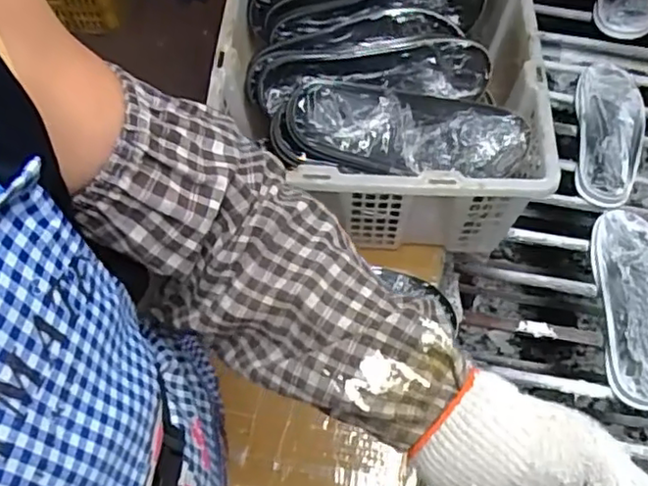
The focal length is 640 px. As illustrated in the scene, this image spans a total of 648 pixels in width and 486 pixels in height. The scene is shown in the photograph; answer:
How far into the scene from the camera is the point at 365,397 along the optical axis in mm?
359

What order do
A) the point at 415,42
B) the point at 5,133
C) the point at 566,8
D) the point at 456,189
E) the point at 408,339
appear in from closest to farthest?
the point at 5,133 < the point at 408,339 < the point at 456,189 < the point at 415,42 < the point at 566,8

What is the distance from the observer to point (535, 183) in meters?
0.595

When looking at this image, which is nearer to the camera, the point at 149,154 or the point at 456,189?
the point at 149,154

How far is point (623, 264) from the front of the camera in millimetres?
775

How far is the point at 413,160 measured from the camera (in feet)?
2.106

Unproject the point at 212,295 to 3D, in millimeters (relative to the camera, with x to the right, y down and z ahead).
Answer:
(-70, 33, 412)

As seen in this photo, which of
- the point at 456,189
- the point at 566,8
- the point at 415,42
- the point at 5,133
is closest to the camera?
the point at 5,133

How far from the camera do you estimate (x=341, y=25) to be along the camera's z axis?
72.5 centimetres

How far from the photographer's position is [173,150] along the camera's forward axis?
34.2cm

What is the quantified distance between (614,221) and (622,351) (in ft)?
0.570

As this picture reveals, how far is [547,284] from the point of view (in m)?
0.788

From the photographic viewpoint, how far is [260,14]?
755mm

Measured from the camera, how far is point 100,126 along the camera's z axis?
310mm

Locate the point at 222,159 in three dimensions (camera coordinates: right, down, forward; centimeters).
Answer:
(-5.7, -4.7, 36.7)

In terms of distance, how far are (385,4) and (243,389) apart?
0.443 meters

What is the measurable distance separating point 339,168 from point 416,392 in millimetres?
309

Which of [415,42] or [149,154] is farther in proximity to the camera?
[415,42]

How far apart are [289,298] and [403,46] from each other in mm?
395

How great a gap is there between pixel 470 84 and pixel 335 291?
396 millimetres

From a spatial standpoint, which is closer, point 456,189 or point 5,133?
point 5,133

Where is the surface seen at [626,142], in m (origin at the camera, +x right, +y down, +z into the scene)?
(0.413, -0.137, 0.857)

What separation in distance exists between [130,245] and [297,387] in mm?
124
